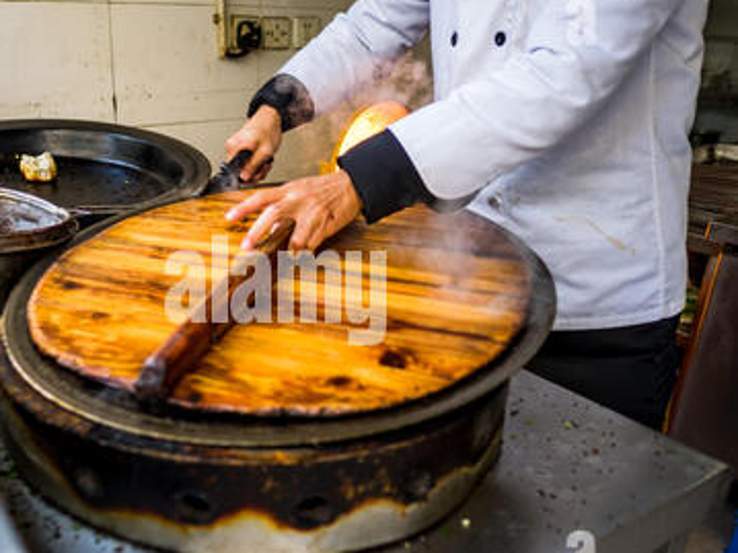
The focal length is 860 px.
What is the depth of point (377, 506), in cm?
96.5
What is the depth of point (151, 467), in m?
0.91
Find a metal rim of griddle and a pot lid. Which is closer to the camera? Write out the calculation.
Metal rim of griddle: pixel (257, 426), depth: about 93.2 cm
Pot lid: pixel (299, 356), depth: about 105.0 cm
Depths: 93.2 < 105.0
Closer to the camera: metal rim of griddle
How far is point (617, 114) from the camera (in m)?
1.54
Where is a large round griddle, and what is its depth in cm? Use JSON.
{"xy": [253, 453], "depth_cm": 90.2}
